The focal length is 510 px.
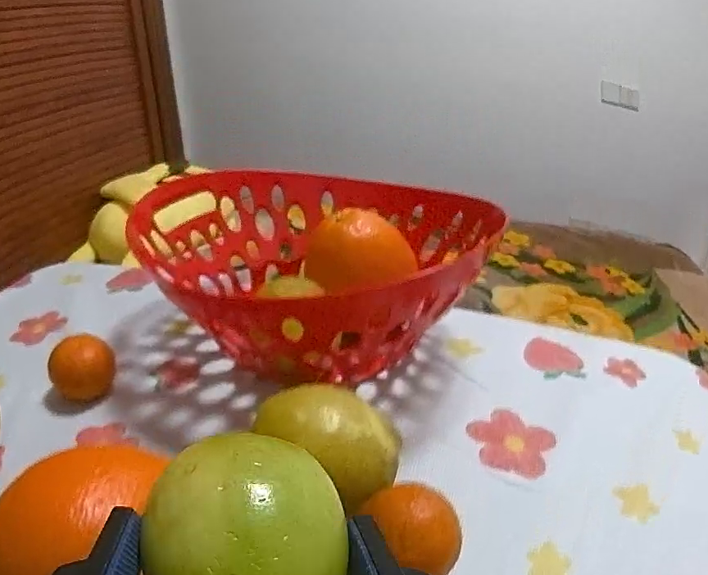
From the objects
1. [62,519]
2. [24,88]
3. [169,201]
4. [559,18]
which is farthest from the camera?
[559,18]

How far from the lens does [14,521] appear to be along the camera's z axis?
12.3 cm

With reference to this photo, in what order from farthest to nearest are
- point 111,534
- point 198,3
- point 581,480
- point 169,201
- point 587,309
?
point 198,3 → point 587,309 → point 169,201 → point 581,480 → point 111,534

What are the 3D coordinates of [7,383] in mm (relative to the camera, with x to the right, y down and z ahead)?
(-247, 61, 297)

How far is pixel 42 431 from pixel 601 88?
2149mm

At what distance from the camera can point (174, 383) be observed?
1.005 ft

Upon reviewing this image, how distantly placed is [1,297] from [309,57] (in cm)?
188.9

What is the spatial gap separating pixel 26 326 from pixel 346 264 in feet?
0.927

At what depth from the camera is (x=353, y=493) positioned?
19.6 centimetres

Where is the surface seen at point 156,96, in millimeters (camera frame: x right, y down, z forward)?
(-492, -534, 1213)

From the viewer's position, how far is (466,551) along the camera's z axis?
20.3cm

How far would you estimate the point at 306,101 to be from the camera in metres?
2.110

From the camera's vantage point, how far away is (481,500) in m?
0.231

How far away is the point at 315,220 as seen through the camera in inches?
16.73

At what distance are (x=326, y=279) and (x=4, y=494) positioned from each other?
0.771 feet

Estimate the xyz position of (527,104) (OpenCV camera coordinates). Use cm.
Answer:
(72.6, -75.8, 188.4)

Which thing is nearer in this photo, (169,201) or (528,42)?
(169,201)

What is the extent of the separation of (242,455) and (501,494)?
0.590ft

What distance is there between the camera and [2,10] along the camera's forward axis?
70.0cm

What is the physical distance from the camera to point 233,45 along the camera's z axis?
2.051m

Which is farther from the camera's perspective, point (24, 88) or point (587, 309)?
point (587, 309)

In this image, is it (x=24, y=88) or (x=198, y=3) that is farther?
(x=198, y=3)

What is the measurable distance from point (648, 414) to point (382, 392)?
18.8cm
